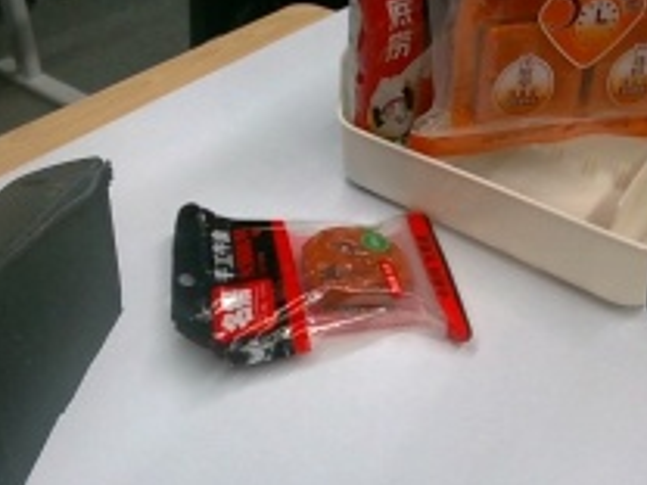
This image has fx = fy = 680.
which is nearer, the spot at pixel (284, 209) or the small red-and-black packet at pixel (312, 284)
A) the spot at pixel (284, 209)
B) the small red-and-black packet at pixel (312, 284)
B
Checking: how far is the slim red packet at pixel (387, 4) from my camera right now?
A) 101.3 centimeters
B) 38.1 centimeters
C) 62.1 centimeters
B
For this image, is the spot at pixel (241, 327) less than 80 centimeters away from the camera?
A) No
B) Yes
B
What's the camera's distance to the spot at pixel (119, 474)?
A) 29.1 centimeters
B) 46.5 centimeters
A
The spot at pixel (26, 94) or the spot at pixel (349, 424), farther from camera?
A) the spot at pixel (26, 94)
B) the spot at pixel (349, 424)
A
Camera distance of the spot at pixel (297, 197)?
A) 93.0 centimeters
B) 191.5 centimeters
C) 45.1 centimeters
C
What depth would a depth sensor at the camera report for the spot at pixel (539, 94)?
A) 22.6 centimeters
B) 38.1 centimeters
B
